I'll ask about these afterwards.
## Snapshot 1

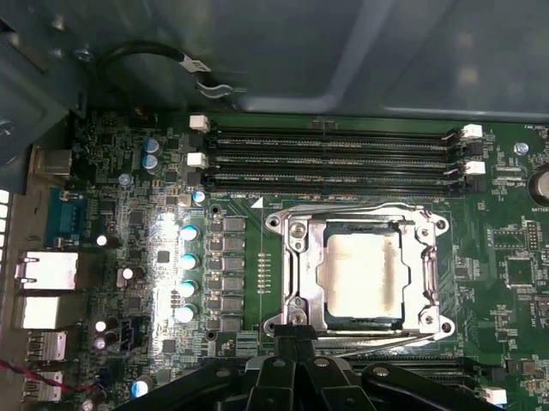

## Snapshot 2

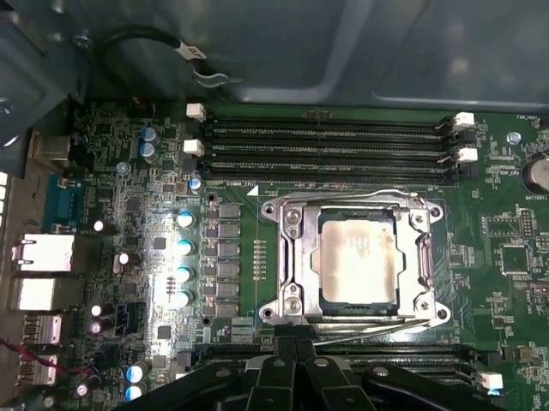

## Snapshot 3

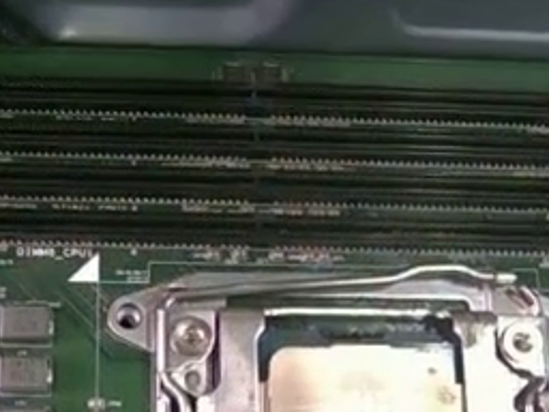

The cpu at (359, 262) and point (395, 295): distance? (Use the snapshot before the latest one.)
about 0.027 m
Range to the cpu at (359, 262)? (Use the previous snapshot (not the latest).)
about 0.180 m
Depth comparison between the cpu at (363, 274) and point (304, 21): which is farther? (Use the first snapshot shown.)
the cpu at (363, 274)
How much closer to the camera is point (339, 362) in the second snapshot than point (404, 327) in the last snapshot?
0.067 m
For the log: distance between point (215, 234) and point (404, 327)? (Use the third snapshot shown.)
about 0.044 m
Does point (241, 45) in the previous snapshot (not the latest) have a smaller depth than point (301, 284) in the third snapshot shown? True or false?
true
